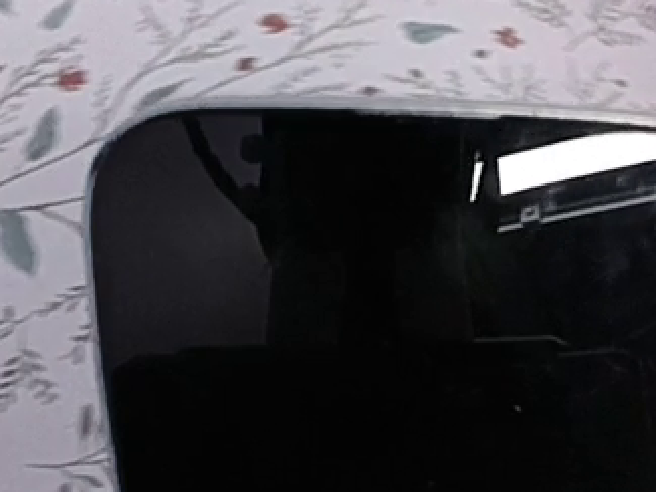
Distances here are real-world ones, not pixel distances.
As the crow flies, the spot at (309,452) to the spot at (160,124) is 3.9 cm.
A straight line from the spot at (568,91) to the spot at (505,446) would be 31.1 cm long.
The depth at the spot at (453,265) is 6.9 cm.
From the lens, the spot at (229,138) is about 6.9 cm away.
